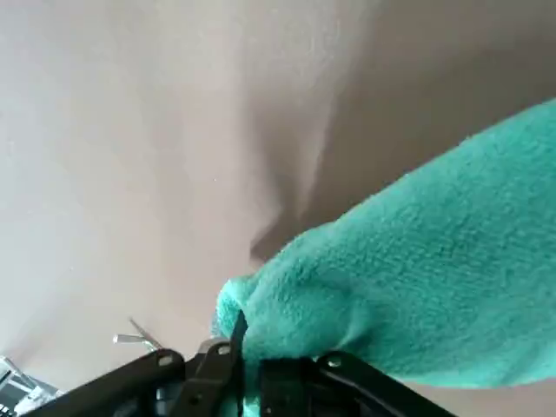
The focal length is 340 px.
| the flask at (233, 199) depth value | Not in the image |
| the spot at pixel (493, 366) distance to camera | 12.1 cm |
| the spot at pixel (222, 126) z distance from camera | 13.8 cm |
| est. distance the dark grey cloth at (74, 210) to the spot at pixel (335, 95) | Not in view |
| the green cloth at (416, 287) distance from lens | 11.1 cm |
